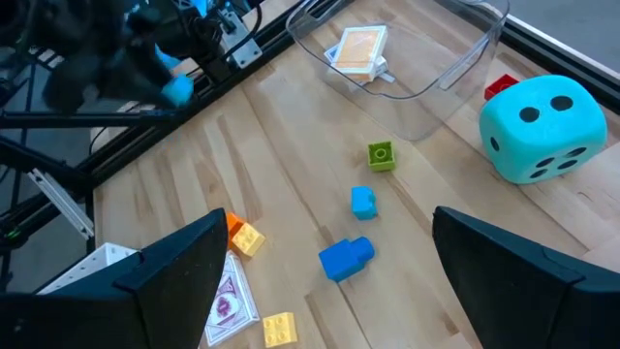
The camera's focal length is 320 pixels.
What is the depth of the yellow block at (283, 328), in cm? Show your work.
Actual size: about 3.6 cm
Opposite edges: (264, 332), (295, 327)
Size in the image = sqrt((295 - 264)^2 + (332 - 327)^2) = 31 px
Distance from the camera = focal length * actual size / size in the image = 320 * 3.6 / 31 = 37.2 cm
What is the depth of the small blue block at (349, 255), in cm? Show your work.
Actual size: about 6.0 cm
Opposite edges: (324, 269), (371, 244)
Size in the image = sqrt((371 - 324)^2 + (269 - 244)^2) = 53 px
Distance from the camera = focal length * actual size / size in the image = 320 * 6.0 / 53 = 36.2 cm
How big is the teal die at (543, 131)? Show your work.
Actual size: about 10.2 cm
Opposite edges: (520, 83), (564, 172)
Size in the image = sqrt((564 - 520)^2 + (172 - 83)^2) = 99 px
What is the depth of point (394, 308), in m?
0.338
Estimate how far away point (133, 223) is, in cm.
55.0
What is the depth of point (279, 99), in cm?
54.5
